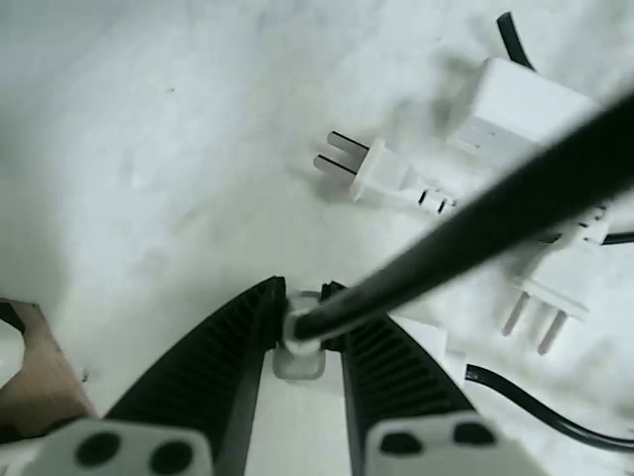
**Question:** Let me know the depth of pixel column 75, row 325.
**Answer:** 6.6 inches.

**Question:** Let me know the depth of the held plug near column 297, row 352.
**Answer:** 4.9 inches.

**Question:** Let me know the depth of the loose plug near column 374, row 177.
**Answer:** 5.9 inches.

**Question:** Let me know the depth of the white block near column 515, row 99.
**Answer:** 5.2 inches.

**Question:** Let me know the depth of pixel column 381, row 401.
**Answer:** 3.5 inches.

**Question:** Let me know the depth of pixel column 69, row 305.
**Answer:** 6.7 inches.

